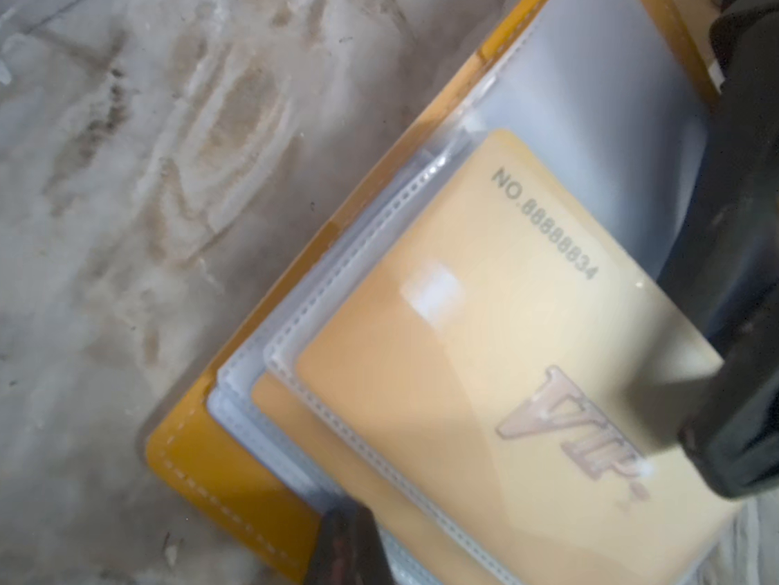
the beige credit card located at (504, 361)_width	5.6 centimeters
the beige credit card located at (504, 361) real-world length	8.4 centimeters
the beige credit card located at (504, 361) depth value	8.5 centimeters
